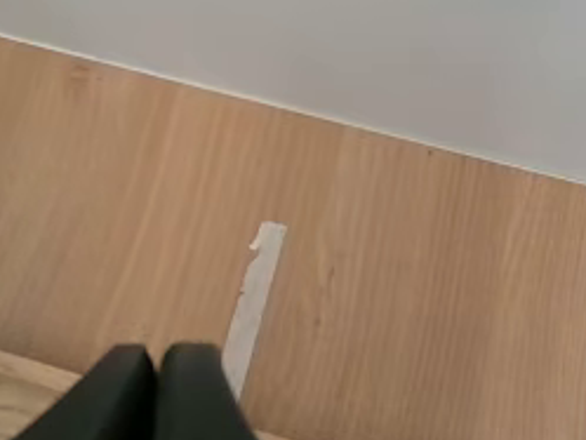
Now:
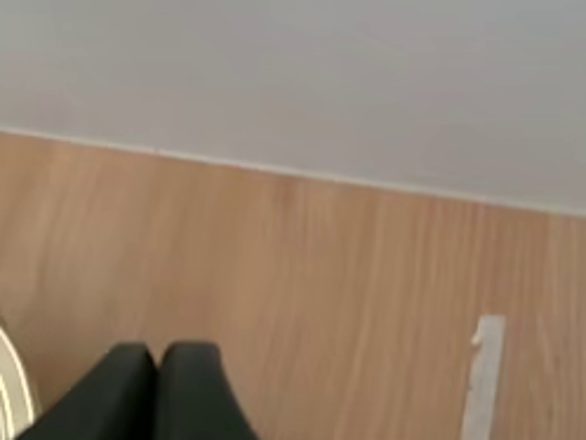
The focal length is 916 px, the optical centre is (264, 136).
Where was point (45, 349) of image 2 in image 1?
out of view
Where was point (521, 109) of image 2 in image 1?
[323, 15]
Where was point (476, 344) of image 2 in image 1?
[254, 250]
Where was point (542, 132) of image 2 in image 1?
[342, 42]
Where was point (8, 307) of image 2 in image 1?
out of view
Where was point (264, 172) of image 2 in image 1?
[59, 55]
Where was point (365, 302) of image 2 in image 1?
[148, 199]
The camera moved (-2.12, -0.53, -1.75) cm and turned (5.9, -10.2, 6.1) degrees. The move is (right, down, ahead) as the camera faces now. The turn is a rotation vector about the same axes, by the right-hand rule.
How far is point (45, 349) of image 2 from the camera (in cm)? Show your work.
Same point in image 1: out of view, so can't triangulate
Depth by eye ≈ 44.7 cm
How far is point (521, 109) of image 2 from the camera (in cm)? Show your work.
Same point in image 1: (323, 15)
Lens distortion: small
Corrected for the turn = (323, 15) rotated by (-5.9, 10.2, -6.1) degrees = (480, 94)
Parallax in x = 480 − 521 = -41 px
Pixels from centre = 480 − 264 = 216 px
Depth = (focal length × move right − pixels from centre × move ahead) ÷ parallax = (916 × (-2.12) − 216 × (-1.75)) ÷ (-41) = (-1941.92 − (-378)) ÷ (-41) = -1563.92 ÷ (-41) = 38.1 cm
